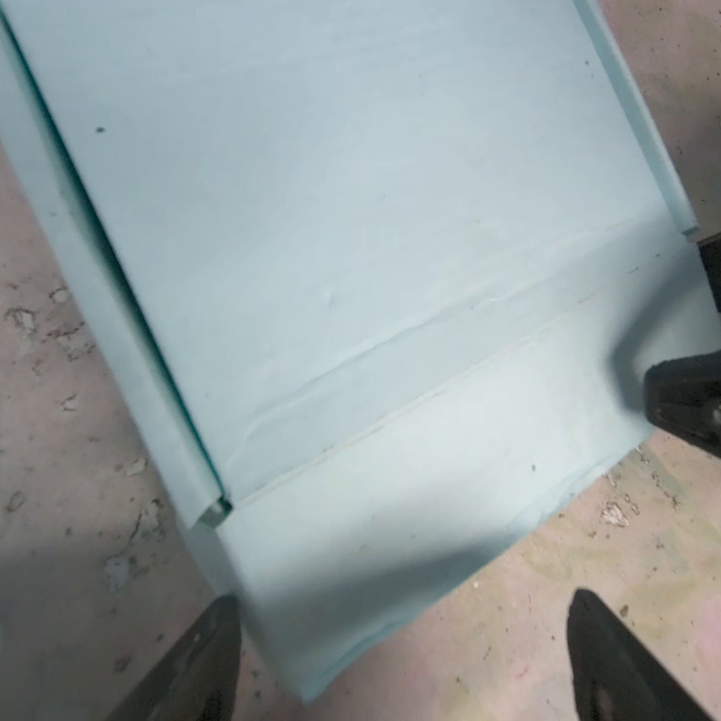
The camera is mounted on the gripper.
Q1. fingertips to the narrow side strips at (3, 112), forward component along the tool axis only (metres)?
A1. 0.04m in the pointing direction.

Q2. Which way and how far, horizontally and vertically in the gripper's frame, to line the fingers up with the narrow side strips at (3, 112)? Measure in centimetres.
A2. Move 7cm left and 9cm up.

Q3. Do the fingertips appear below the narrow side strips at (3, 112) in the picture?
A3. Yes.

